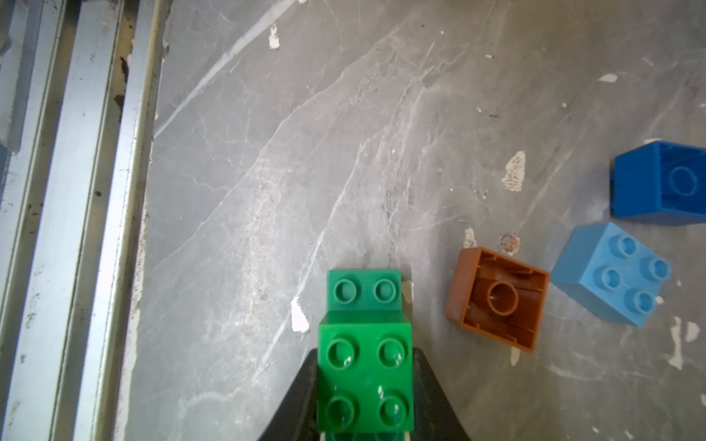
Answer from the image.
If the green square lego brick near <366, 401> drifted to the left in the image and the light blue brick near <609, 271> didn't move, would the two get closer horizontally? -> No.
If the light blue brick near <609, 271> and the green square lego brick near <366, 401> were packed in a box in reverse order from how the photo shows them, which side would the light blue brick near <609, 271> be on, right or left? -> Left.
